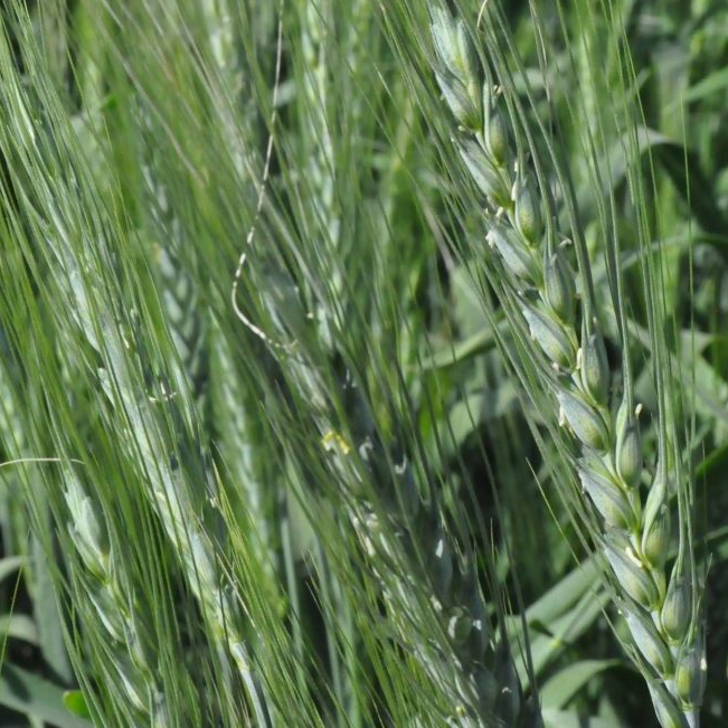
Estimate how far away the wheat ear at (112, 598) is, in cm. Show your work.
Edges: (64, 467), (143, 727)
True size ≈ 4.1 cm
Size in the image = sqrt((143 - 64)^2 + (727 - 467)^2) = 272 px
Focal length ≈ 5750 px
Depth = focal length * true size / size in the image = 5750 * 4.1 / 272 = 86.7 cm
